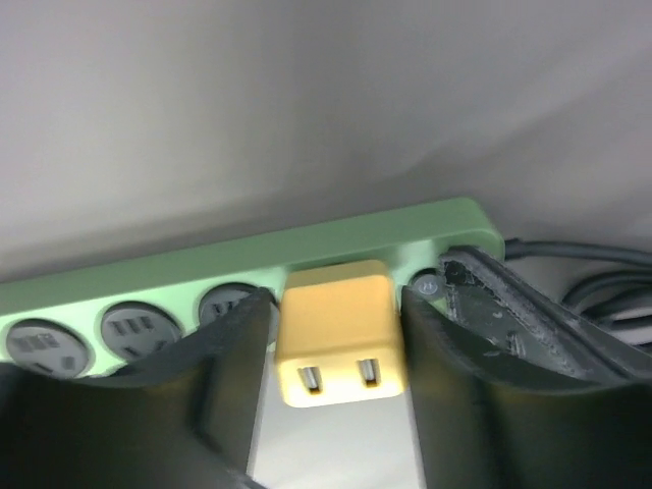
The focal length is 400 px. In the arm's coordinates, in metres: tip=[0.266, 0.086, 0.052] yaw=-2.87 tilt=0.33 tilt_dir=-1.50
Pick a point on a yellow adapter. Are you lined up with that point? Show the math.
Yellow adapter: pixel (340, 340)
Going straight down, the gripper lands at: (333, 296)
Offset right in the picture: about 0.001 m
Offset up in the picture: about 0.006 m (measured parallel to the ground, though from here the point appears below the landing spot)
Picture right, in the arm's axes = (cos(yaw), sin(yaw)) = (cos(-2.87), sin(-2.87)) = (-0.963, -0.268)
Picture up, in the arm's axes = (-sin(yaw), cos(yaw)) = (0.268, -0.963)
Move = offset right * picture right + offset up * picture up = 0.001 * (-0.963, -0.268) + 0.006 * (0.268, -0.963) = (0.001, -0.006) m
New position = tip + move = (0.266, 0.086) + (0.001, -0.006) = (0.267, 0.080) m
Distance to move = sqrt(0.001^2 + (-0.006)^2) = 0.006 m
Lined up (within 0.02 m)? 0.006 < 0.02, so yes
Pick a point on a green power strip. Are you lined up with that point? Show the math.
Green power strip: pixel (409, 236)
Going straight down, the gripper lands at: (333, 296)
Offset right in the picture: about 0.031 m
Offset up in the picture: about 0.014 m
Picture right, in the arm's axes = (cos(yaw), sin(yaw)) = (cos(-2.87), sin(-2.87)) = (-0.963, -0.268)
Picture up, in the arm's axes = (-sin(yaw), cos(yaw)) = (0.268, -0.963)
Move = offset right * picture right + offset up * picture up = 0.031 * (-0.963, -0.268) + 0.014 * (0.268, -0.963) = (-0.026, -0.022) m
New position = tip + move = (0.266, 0.086) + (-0.026, -0.022) = (0.240, 0.064) m
Distance to move = sqrt((-0.026)^2 + (-0.022)^2) = 0.034 m
Lined up (within 0.02 m)? 0.034 >= 0.02, so no
